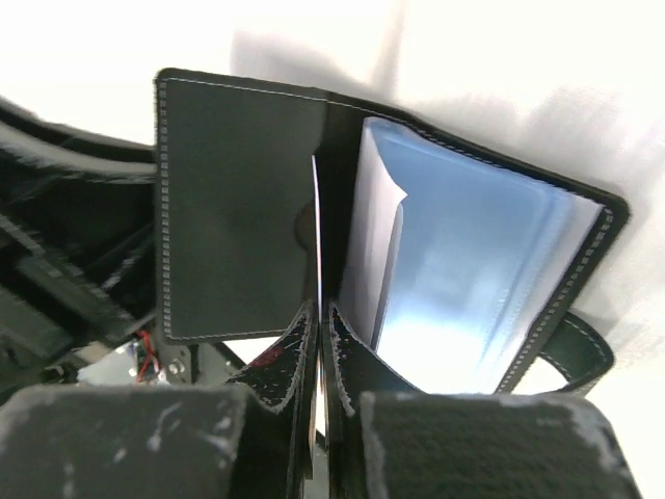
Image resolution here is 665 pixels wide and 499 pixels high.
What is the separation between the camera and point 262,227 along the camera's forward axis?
0.502ft

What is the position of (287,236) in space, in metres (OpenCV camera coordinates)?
(-0.017, -0.006, 0.157)

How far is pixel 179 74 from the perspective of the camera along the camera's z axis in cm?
12.8

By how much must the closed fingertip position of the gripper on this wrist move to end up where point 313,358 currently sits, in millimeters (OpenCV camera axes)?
(-1, 4, -56)

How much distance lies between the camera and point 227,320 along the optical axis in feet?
0.545

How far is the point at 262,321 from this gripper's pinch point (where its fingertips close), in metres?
0.036

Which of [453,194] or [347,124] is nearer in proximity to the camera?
[453,194]

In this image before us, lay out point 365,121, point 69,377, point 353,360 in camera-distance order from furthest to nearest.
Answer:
point 69,377, point 365,121, point 353,360

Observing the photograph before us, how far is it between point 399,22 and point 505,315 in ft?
0.324

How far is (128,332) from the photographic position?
15.6 centimetres

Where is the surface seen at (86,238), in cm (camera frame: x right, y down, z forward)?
(-8.4, -0.5, 13.9)

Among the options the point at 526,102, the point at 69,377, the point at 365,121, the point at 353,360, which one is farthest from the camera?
the point at 69,377

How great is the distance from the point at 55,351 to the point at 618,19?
0.189 meters

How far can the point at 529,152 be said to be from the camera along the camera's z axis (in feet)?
0.386

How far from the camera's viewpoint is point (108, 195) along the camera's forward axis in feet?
0.456

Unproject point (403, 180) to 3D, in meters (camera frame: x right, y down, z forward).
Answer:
(0.022, -0.022, 0.124)

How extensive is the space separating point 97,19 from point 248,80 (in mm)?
169

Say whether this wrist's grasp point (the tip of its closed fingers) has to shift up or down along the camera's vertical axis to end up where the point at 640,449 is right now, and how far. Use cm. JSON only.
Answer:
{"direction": "down", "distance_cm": 4.5}

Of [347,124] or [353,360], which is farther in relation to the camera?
[347,124]

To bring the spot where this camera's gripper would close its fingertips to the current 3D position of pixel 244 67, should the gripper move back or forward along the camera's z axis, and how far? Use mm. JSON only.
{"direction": "forward", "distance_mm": 26}

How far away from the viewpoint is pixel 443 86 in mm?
126

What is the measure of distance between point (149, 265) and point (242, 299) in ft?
0.126

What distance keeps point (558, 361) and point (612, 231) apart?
4.7 centimetres

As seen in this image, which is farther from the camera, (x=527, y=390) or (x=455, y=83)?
(x=527, y=390)

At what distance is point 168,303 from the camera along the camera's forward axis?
15.4 centimetres

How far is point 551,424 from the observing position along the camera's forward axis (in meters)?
0.032
